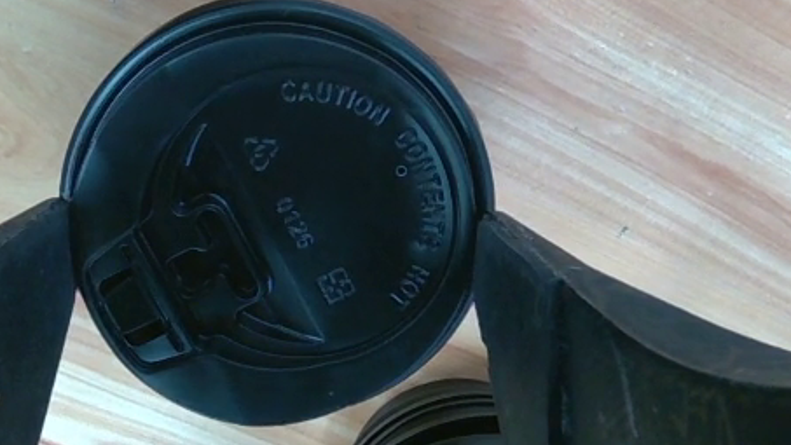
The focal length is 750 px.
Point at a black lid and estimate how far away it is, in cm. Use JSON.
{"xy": [276, 170], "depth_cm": 14.4}
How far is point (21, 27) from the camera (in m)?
0.239
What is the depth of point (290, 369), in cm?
15.0
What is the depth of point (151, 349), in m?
0.150
